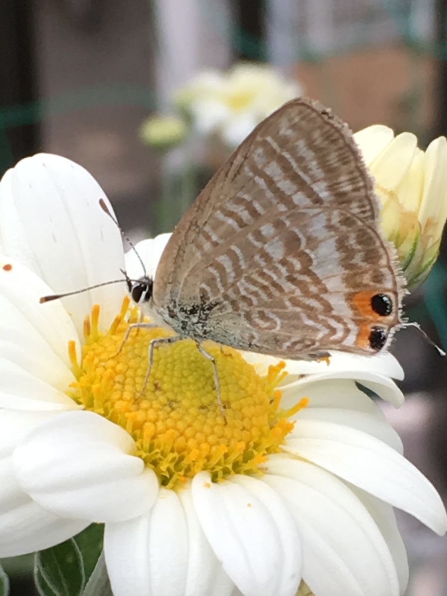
spatial distance the flower disc florets at 181,402 to the white petal at 334,364: 0.5 inches
estimated depth of the white petal at 334,364: 3.5 inches
the butterfly at 279,250 distance to camera: 3.4 inches
